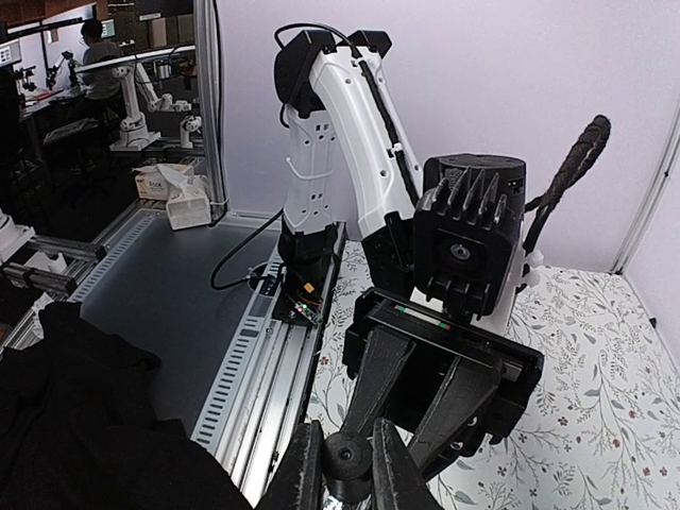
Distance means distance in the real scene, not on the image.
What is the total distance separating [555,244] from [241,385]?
74.7cm

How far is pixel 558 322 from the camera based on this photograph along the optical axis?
0.59 metres

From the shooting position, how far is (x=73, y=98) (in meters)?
2.57

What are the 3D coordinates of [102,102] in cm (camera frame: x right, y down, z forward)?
(-222.3, -140.1, 266.1)

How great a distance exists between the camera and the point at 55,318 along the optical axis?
43.2 cm

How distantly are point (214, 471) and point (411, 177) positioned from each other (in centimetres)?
36.2

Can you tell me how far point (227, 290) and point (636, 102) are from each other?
2.994ft

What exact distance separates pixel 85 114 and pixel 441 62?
3488mm

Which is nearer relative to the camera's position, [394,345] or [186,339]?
[394,345]

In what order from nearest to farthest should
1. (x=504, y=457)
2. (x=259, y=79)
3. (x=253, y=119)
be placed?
(x=504, y=457) < (x=259, y=79) < (x=253, y=119)

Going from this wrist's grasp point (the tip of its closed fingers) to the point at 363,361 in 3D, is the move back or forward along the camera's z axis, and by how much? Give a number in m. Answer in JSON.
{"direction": "forward", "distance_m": 0.055}

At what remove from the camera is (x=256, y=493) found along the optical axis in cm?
35.0

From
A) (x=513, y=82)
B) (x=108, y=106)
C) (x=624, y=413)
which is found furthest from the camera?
(x=108, y=106)

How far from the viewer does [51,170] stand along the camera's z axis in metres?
2.53

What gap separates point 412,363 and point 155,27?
4.73 metres

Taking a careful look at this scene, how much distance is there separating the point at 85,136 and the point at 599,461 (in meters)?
3.67

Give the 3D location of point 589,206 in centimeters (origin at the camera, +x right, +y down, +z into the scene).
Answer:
(57.1, -10.7, 69.5)

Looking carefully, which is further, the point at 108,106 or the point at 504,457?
the point at 108,106

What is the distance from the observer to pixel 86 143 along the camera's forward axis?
2605 millimetres

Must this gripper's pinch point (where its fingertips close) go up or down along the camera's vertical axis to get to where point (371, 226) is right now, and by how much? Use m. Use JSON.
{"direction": "up", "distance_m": 0.074}

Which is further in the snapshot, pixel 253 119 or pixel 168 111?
pixel 168 111

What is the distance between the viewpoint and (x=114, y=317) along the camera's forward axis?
0.55 m

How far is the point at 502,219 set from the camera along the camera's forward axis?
0.10 meters

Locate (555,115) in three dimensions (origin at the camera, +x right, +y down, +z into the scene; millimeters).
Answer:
(426, -275, 599)

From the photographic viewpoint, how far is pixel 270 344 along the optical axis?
1.756ft

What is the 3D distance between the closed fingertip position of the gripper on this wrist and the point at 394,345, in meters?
0.06

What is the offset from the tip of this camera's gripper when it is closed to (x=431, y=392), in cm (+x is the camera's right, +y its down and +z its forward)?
(4.2, 1.4, 6.7)
